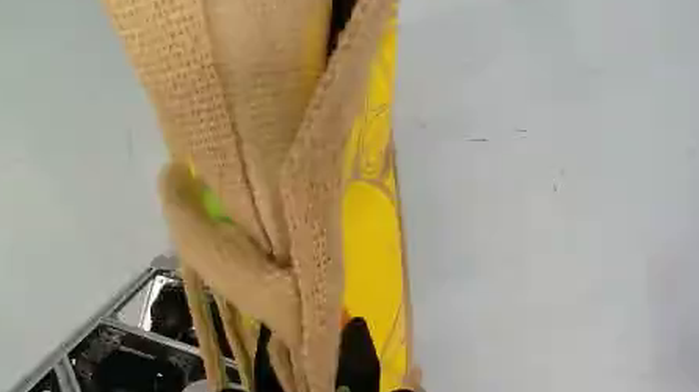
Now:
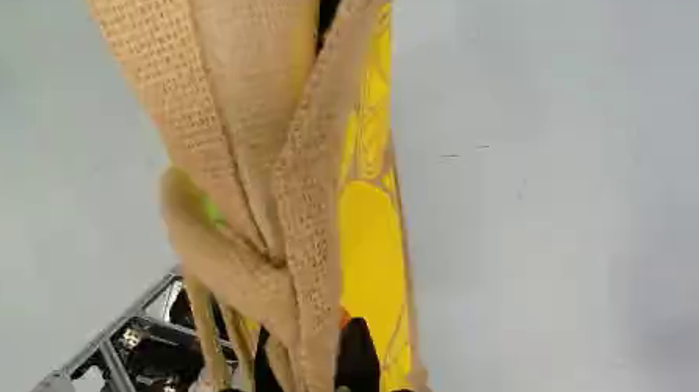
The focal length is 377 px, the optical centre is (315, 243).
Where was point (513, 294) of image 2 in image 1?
[536, 298]
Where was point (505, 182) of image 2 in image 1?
[539, 173]
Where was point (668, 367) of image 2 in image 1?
[695, 380]
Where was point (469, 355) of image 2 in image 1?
[482, 362]
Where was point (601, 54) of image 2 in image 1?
[662, 26]
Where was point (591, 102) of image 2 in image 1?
[646, 83]
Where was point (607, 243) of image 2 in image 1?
[646, 246]
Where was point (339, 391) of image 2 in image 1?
on the gripper
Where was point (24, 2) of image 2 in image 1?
out of view
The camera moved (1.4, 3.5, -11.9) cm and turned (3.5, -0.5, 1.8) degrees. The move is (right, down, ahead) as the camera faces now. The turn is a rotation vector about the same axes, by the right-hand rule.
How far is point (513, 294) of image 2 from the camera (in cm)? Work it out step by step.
In image 1: (536, 298)
Lens distortion: small
Corrected for the turn = (536, 298) rotated by (-3.5, 0.5, -1.8) degrees = (545, 315)
Shift in x = 545 - 513 = 32 px
Pixels from centre = 545 - 315 = 230 px
Depth = (focal length * move right - pixels from centre * move ahead) / shift = (377 * 1.4 - 230 * (-11.9)) / 32 = (527.8 - (-2737)) / 32 = 3264.8 / 32 = 102.0 cm
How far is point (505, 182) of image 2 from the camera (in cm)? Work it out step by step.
In image 1: (539, 173)
Lens distortion: small
Corrected for the turn = (539, 173) rotated by (-3.5, 0.5, -1.8) degrees = (539, 189)
Shift in x = 539 - 505 = 34 px
Pixels from centre = 539 - 315 = 224 px
Depth = (focal length * move right - pixels from centre * move ahead) / shift = (377 * 1.4 - 224 * (-11.9)) / 34 = (527.8 - (-2665.6)) / 34 = 3193.4 / 34 = 93.9 cm
